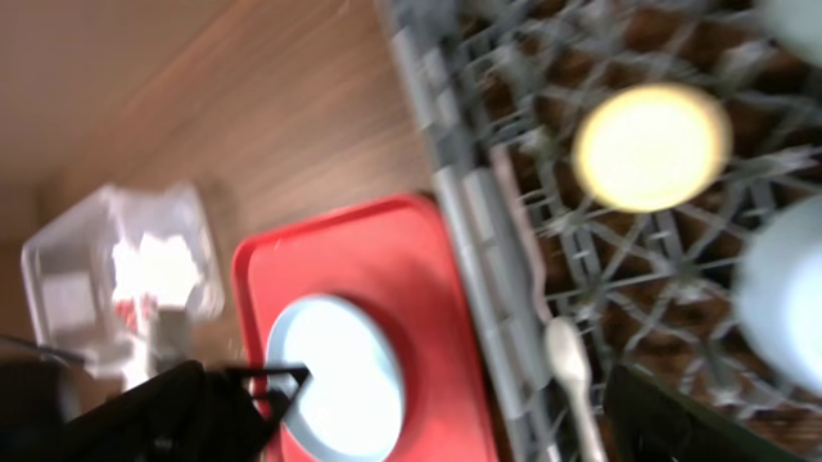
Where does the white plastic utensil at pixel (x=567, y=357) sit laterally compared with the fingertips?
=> 4.2 inches to the right.
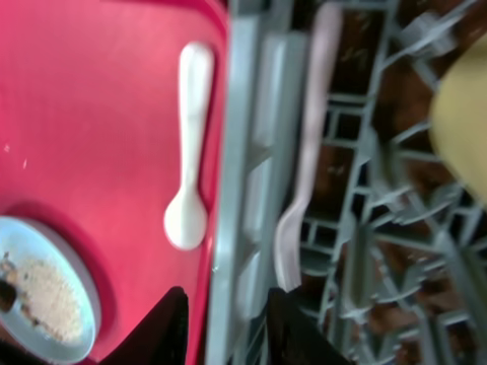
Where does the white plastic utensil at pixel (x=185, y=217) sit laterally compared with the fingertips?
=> 1.3 inches to the left.
